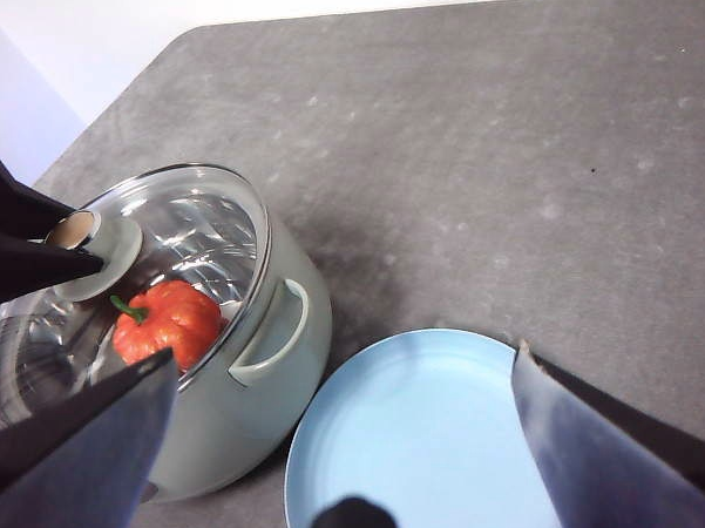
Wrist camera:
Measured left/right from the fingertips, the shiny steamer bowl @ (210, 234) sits twelve centimetres to the left.
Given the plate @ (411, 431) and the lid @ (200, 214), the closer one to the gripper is the plate.
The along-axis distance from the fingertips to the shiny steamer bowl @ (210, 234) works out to thirty-four centimetres.
